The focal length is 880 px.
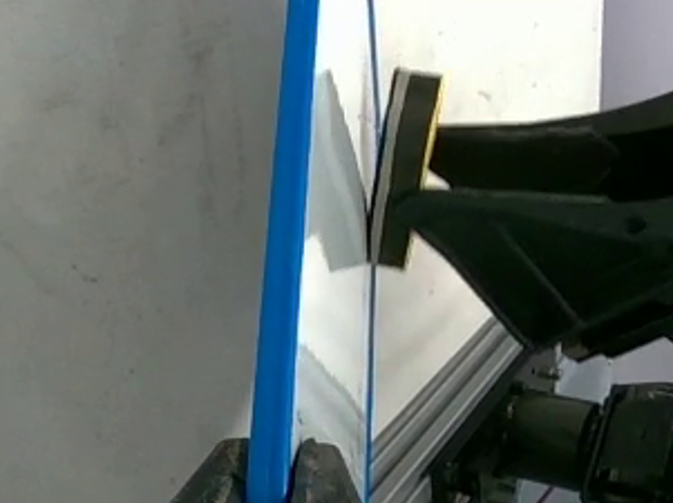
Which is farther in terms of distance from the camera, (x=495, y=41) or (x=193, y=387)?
(x=495, y=41)

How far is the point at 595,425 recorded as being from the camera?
556mm

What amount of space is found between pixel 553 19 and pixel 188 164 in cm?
37.6

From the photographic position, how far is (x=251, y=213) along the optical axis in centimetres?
33.9

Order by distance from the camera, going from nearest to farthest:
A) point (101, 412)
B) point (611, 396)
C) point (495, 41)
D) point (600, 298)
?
point (101, 412) → point (600, 298) → point (495, 41) → point (611, 396)

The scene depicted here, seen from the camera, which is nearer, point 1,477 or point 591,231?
point 1,477

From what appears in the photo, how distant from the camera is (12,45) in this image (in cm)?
24.0

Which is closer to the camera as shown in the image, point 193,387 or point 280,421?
point 280,421

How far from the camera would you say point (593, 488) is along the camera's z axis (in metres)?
0.531

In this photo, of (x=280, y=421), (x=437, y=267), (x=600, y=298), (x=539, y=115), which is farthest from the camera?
(x=539, y=115)

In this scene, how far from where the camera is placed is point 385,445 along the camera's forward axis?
18.14 inches

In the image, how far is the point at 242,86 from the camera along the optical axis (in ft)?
1.074

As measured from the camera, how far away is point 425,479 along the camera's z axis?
51.8 cm

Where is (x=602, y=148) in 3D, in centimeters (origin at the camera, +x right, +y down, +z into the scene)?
(9.6, -3.6, 32.8)

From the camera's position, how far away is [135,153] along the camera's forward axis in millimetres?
283

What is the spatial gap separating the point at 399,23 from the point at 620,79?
1.309 ft

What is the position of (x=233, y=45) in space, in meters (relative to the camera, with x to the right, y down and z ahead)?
(-0.037, -0.072, 0.320)

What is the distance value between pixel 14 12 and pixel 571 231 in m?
0.186

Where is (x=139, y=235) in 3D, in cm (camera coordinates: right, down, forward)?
(-6.4, -0.5, 28.8)

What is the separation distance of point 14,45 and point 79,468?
128mm

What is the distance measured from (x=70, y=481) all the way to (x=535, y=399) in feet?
1.263

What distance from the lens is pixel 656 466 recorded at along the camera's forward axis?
0.509 meters

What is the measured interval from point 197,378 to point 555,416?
1.058 feet
